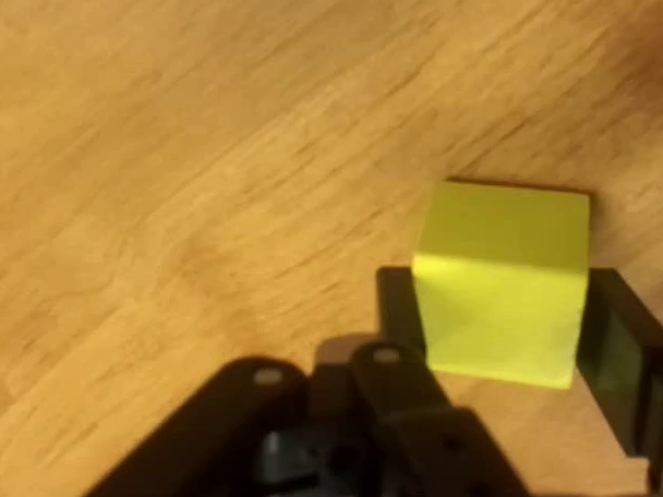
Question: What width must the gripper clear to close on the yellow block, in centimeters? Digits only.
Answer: 3.4

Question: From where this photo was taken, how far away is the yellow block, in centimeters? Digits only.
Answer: 15.8

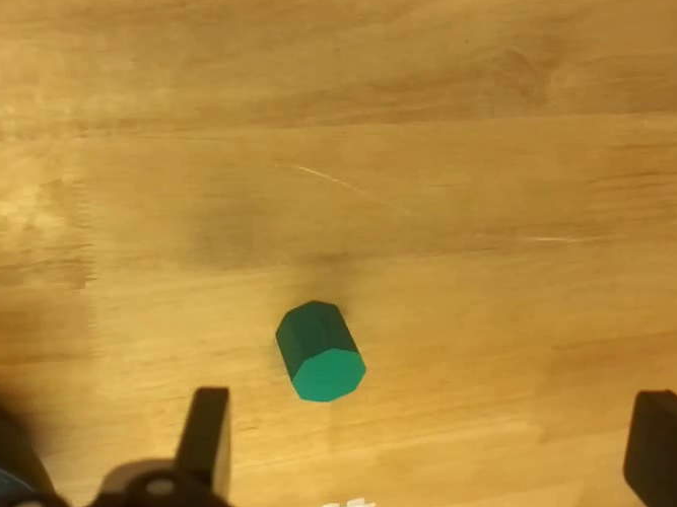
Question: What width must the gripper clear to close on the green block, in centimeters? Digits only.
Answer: 3.6

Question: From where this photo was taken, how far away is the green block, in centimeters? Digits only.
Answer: 36.8

